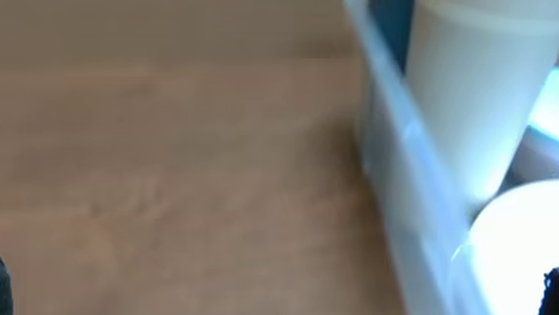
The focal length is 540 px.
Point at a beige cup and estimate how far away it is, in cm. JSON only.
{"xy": [494, 50], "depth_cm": 29.3}
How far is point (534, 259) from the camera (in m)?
0.335
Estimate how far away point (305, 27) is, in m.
0.634
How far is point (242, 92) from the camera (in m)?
0.571
